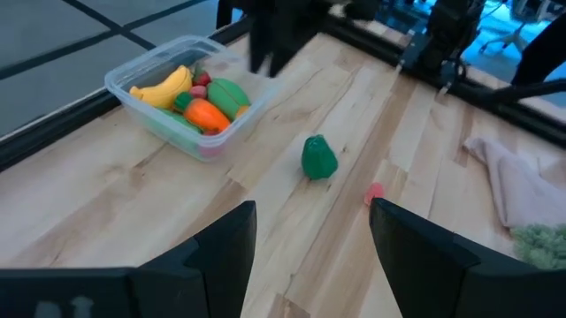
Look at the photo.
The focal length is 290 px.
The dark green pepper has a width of 1.7in.
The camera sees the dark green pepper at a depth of 14.4in.
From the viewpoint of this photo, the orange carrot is 14.9in away.
